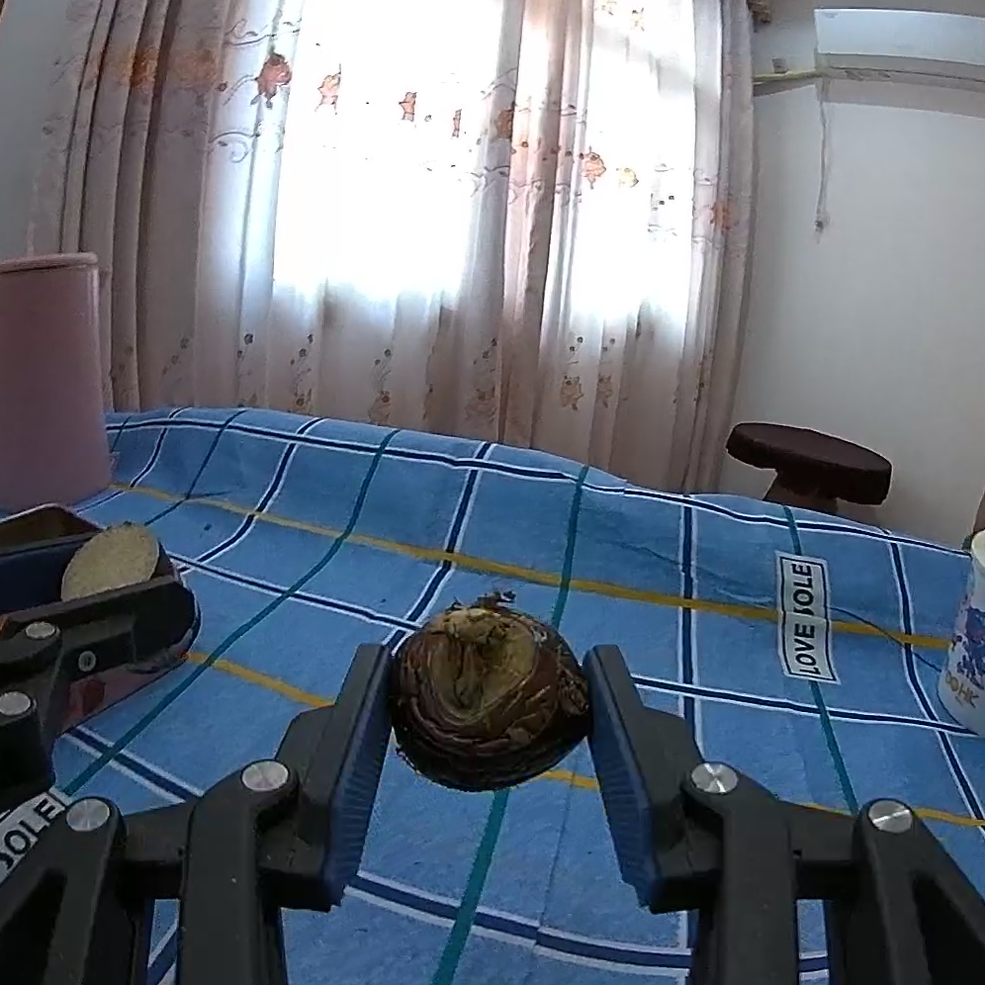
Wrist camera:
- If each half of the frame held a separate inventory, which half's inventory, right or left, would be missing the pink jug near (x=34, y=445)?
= right
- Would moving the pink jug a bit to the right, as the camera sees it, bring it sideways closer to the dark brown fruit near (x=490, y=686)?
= yes
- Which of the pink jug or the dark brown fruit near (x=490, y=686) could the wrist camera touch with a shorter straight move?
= the dark brown fruit
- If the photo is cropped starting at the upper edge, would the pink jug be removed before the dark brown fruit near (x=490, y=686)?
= yes
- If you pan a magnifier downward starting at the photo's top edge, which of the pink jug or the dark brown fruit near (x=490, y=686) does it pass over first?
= the pink jug
